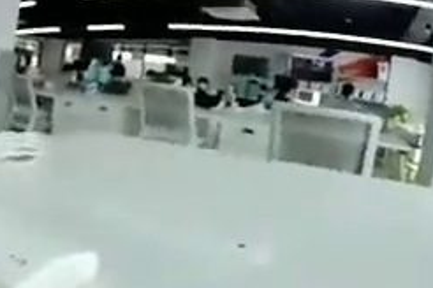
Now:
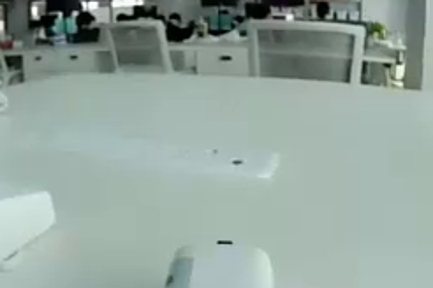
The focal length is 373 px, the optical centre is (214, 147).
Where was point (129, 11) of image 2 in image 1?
[160, 68]
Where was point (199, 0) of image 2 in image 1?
[231, 67]
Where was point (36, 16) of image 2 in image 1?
[69, 59]
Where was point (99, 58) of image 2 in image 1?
[128, 114]
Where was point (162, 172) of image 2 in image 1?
[181, 246]
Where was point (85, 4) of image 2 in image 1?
[118, 53]
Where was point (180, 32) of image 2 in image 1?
[208, 99]
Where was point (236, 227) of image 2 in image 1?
out of view
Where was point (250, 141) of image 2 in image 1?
[256, 226]
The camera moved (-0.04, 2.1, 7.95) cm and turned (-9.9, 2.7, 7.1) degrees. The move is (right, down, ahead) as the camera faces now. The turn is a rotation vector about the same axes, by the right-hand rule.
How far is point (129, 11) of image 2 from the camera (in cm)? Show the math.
In image 1: (160, 68)
Lens distortion: too large to triangulate
Depth: about 474.7 cm
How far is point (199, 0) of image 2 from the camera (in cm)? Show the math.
In image 1: (231, 67)
Lens distortion: too large to triangulate
Depth: about 476.2 cm
